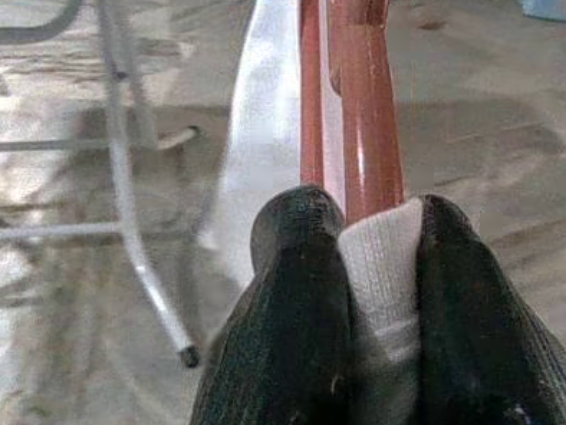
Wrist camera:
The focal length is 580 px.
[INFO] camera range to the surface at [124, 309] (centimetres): 100.5
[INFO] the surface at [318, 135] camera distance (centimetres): 13.7
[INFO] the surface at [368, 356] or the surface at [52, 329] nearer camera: surface at [368, 356]
